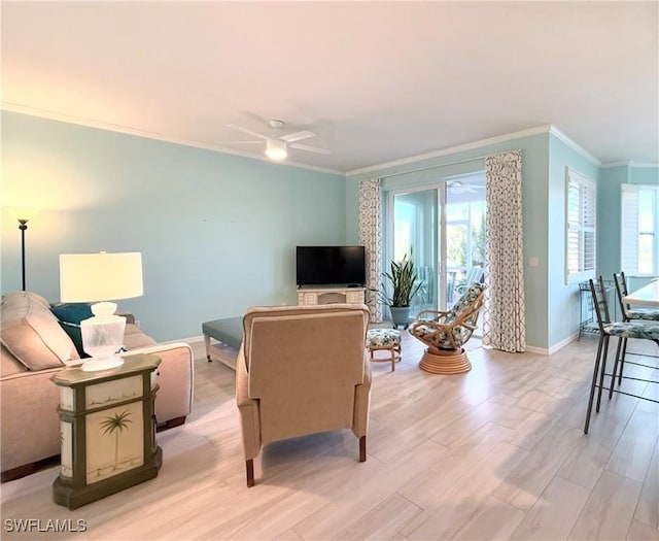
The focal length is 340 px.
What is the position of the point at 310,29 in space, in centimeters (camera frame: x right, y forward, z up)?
(-13, 228, 160)

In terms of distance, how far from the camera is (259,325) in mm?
1719

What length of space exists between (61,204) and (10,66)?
139cm

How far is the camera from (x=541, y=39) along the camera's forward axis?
2379mm

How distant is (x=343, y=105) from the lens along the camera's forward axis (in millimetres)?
3447

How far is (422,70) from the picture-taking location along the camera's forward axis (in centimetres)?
277

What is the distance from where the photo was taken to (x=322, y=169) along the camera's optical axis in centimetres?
609

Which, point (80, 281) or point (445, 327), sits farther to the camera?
point (445, 327)

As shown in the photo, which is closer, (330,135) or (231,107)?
(231,107)

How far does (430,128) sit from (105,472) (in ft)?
14.2

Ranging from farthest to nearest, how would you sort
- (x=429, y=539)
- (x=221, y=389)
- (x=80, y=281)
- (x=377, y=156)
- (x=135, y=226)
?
1. (x=377, y=156)
2. (x=135, y=226)
3. (x=221, y=389)
4. (x=80, y=281)
5. (x=429, y=539)

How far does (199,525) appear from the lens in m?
1.60

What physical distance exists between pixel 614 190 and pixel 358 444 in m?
6.35

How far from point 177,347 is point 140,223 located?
8.05 ft

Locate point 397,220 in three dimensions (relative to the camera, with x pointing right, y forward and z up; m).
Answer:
(1.22, 6.11, 0.90)

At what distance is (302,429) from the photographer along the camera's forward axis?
1.95m

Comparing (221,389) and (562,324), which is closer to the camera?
(221,389)

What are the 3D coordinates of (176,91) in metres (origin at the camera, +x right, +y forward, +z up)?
(-1.41, 3.16, 1.65)

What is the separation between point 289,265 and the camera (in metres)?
5.76

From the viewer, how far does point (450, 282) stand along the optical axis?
5781 millimetres

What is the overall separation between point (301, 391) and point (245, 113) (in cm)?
301

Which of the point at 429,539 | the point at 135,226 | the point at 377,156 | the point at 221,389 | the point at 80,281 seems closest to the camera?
the point at 429,539

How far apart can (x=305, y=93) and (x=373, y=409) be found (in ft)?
9.36
